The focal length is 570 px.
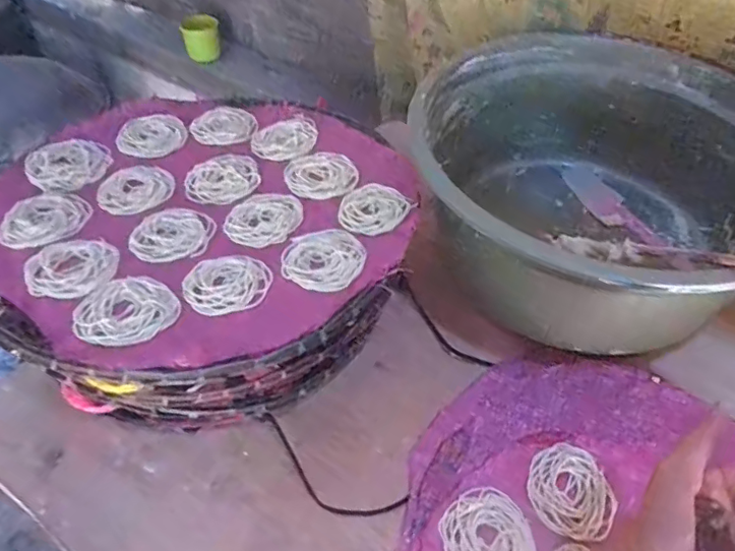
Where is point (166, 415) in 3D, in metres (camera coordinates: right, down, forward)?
(-0.172, 0.120, 0.505)

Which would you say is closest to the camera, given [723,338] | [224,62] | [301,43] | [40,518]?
[40,518]

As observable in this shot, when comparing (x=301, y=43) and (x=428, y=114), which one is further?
(x=301, y=43)

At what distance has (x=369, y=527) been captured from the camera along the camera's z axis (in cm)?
47.6

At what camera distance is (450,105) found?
0.681 metres

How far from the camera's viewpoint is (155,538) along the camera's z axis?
0.474 meters

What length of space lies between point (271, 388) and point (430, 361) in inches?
6.64

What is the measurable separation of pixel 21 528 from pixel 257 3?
4.456 ft

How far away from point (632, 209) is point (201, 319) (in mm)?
567

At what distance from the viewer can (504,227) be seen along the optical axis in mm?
515

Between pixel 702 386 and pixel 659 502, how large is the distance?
0.854ft

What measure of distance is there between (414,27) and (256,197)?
0.412 m

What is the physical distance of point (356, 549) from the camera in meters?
0.465

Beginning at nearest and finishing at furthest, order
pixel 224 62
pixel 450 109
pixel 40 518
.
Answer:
pixel 40 518, pixel 450 109, pixel 224 62

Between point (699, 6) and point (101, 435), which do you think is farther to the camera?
point (699, 6)

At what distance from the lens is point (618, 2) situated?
687mm

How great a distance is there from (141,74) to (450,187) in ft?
3.391

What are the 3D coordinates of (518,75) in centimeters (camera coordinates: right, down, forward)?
(20.1, -26.5, 73.9)

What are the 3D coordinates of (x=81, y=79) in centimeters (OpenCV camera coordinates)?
(-66.8, -46.0, 139.6)

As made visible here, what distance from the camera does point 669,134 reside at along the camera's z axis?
2.378 ft

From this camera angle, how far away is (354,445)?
523mm

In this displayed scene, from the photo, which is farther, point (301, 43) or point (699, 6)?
point (301, 43)

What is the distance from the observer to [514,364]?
22.79 inches
